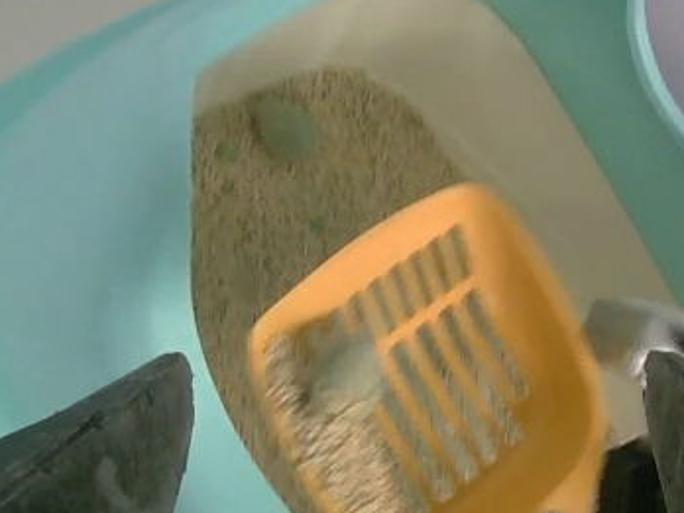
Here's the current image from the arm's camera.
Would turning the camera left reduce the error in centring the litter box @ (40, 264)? yes
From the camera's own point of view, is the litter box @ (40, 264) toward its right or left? left
